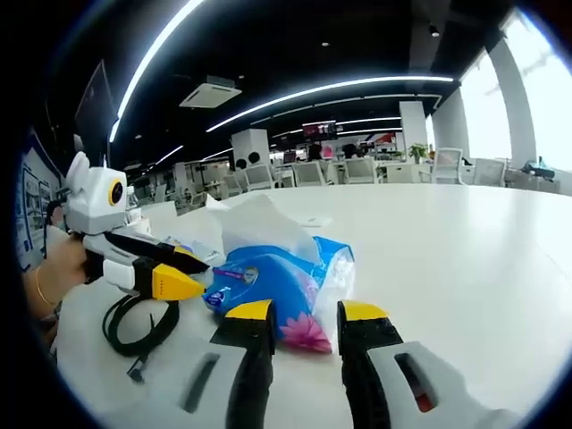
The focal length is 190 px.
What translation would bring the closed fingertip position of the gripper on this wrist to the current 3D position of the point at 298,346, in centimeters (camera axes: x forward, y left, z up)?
(0.2, 1.3, -4.6)

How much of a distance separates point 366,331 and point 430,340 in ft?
0.311

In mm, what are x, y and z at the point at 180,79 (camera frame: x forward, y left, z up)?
(1930, 1914, 2238)

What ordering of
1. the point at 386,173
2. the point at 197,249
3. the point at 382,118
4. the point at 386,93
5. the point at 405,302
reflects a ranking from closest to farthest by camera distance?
the point at 405,302 < the point at 197,249 < the point at 386,173 < the point at 386,93 < the point at 382,118

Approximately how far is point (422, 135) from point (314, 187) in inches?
187.97

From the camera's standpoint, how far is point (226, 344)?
0.063 m

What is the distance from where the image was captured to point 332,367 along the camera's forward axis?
0.106 m

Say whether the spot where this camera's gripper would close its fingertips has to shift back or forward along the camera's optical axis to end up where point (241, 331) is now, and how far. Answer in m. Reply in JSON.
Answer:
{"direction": "back", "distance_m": 0.053}

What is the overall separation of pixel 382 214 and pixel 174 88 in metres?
3.588

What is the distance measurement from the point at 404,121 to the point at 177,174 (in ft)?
20.804

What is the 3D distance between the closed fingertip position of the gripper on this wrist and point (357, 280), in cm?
9.6

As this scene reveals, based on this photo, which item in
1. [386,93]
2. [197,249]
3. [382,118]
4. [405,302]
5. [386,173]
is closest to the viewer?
[405,302]

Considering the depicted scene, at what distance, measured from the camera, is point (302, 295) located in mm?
126

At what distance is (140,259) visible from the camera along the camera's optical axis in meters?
0.107

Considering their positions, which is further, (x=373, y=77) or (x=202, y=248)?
(x=373, y=77)

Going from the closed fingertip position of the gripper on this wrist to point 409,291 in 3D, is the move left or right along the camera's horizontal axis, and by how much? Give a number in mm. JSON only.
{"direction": "right", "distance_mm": 103}

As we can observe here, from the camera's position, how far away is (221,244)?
37.6cm

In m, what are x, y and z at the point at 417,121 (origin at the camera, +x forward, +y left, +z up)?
(3.867, -3.125, 2.662)

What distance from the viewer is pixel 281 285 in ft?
0.440

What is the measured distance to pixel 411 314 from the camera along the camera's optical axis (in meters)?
0.137

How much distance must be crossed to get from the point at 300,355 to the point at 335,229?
28.0 cm

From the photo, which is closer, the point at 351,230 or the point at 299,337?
the point at 299,337

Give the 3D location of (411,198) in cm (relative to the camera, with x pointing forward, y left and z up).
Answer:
(53.0, -35.2, 7.0)

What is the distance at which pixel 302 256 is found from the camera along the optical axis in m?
0.156

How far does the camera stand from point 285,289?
0.132 meters

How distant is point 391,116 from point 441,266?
5.734m

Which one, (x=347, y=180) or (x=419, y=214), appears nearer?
(x=419, y=214)
